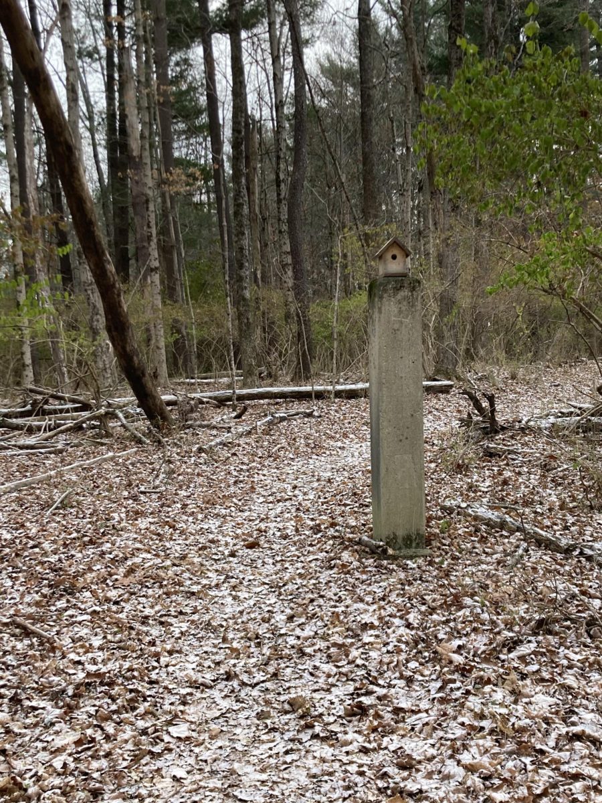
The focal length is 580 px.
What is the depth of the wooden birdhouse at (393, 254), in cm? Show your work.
Edges: (393, 237), (393, 277)
Real size: about 28.6 cm
Apparent size = 277 - 237 = 40 px
Depth = focal length * real size / apparent size = 580 * 28.6 / 40 = 414.7 cm
